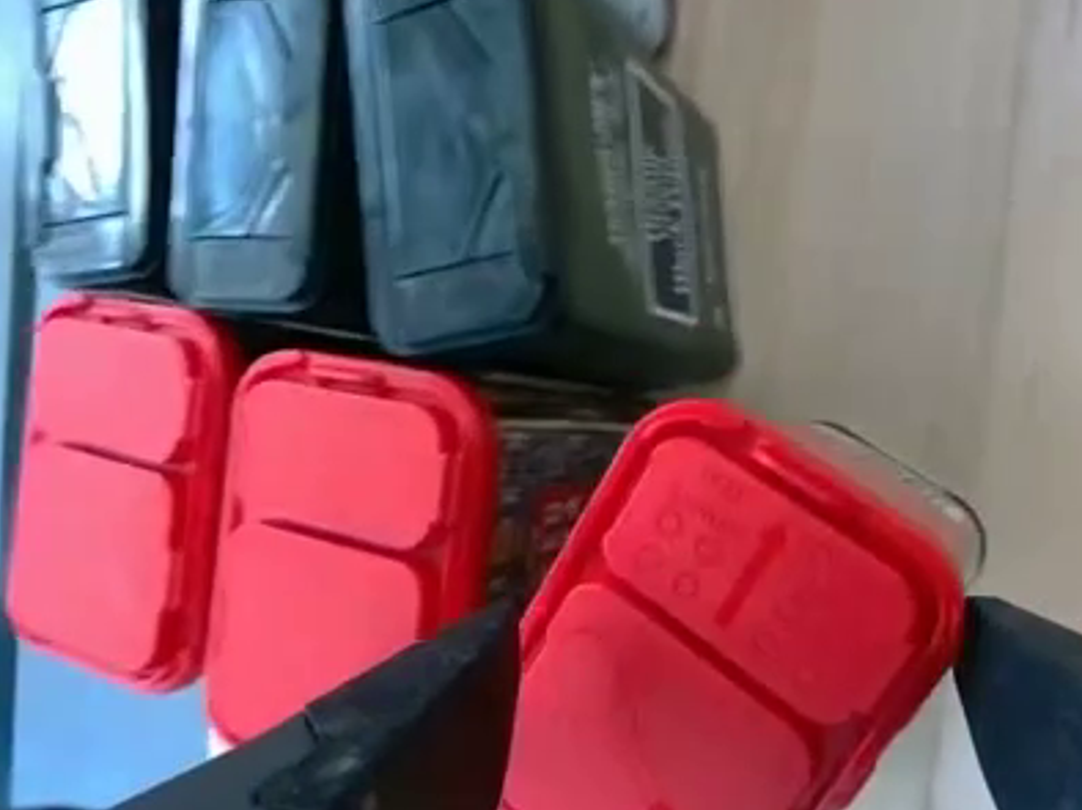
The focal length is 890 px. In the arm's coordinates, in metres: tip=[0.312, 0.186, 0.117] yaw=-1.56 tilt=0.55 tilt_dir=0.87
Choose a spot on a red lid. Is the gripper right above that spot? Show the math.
Red lid: at (602, 569)
Going straight down, the gripper lands at: (744, 637)
Gap right in the image ≈ -0.014 m
Gap up in the image ≈ 0.008 m
Image right, in the arm's axes = (cos(yaw), sin(yaw)) = (cos(-1.56), sin(-1.56)) = (0.011, -1.000)
Image up, in the arm's axes = (-sin(yaw), cos(yaw)) = (1.000, 0.011)
Move = gap right × image right + gap up × image up = -0.014 × (0.011, -1.000) + 0.008 × (1.000, 0.011) = (0.008, 0.014) m
Goal = tip + move = (0.312, 0.186) + (0.008, 0.014) = (0.320, 0.200) m
Distance to move = √(0.008² + 0.014²) = 0.016 m
Lined up (within 0.02 m)? 0.016 < 0.02, so yes
